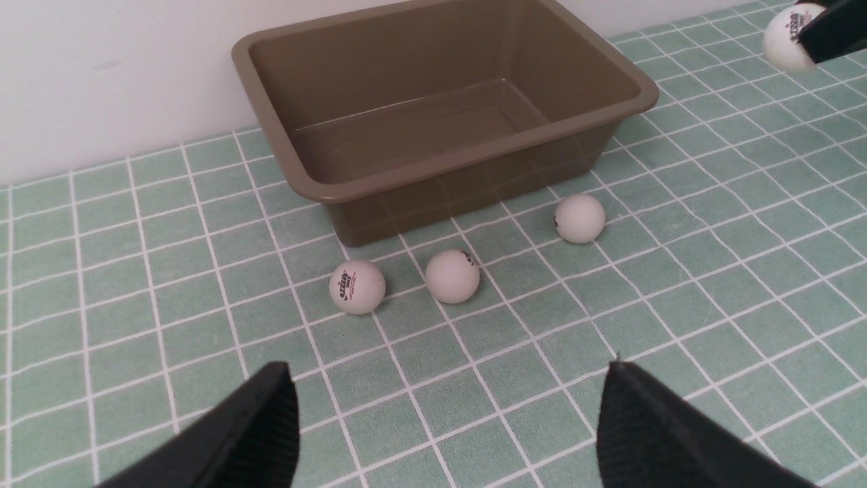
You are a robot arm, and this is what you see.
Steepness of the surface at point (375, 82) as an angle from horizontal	84°
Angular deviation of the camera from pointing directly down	44°
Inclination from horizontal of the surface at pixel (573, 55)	80°
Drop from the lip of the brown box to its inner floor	8.9 cm
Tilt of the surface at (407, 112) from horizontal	3°
